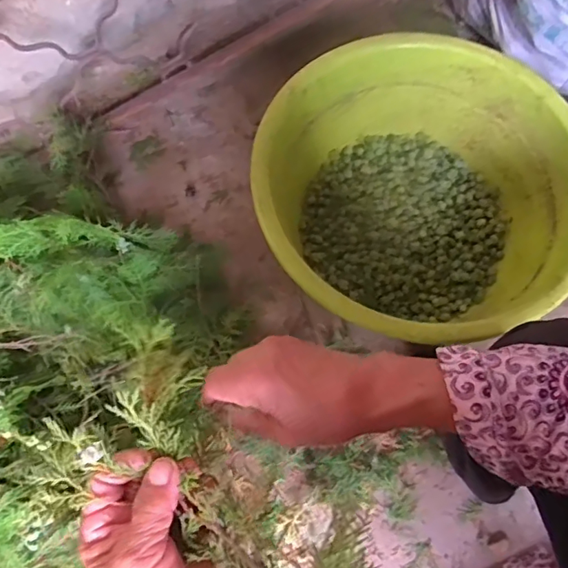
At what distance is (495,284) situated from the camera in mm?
768

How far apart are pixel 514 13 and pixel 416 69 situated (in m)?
0.181

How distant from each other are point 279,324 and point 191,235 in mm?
210

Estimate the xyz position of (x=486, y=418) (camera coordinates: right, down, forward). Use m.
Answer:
(0.122, 0.081, 0.298)

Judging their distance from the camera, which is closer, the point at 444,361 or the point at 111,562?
the point at 111,562

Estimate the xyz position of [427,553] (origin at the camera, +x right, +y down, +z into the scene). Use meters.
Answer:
(0.199, 0.370, 0.677)

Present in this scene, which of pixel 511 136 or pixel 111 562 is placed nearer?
pixel 111 562

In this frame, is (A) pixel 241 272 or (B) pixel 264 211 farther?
(A) pixel 241 272

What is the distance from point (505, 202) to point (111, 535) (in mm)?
744

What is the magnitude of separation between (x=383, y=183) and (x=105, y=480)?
2.076 feet

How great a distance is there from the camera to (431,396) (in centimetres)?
30.2

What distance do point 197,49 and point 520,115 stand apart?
54.9cm

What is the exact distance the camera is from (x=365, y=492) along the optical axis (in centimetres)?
70.5

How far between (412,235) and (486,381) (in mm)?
491

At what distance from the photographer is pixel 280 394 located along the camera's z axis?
31.1cm

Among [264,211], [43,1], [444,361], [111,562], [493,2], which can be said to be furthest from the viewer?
[493,2]

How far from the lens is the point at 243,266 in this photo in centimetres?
81.1

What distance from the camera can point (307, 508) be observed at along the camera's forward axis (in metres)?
0.705

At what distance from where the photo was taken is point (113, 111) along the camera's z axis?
86.6 cm

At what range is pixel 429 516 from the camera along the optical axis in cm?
69.8

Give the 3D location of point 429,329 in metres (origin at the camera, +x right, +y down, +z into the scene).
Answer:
(0.176, 0.055, 0.605)

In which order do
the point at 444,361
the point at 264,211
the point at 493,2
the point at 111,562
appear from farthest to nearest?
the point at 493,2
the point at 264,211
the point at 444,361
the point at 111,562

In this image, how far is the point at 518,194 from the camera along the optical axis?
2.586 feet
